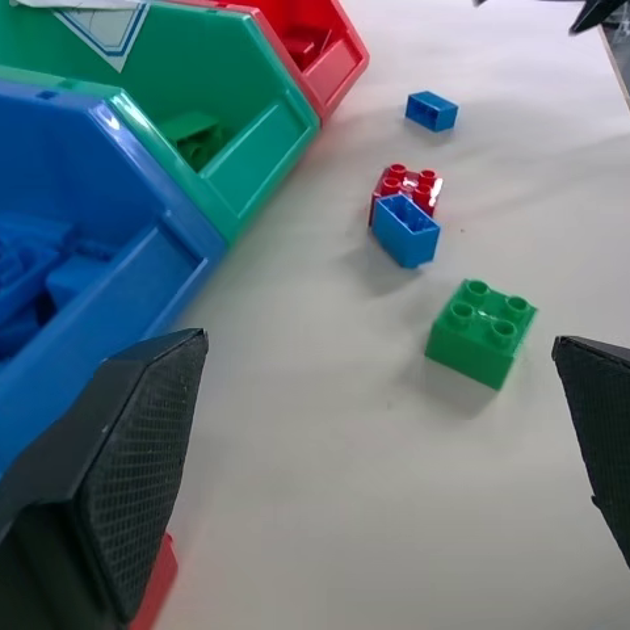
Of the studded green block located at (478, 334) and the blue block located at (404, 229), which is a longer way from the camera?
The blue block.
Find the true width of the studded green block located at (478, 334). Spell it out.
Three centimetres.
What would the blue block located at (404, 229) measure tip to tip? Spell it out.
Four centimetres.
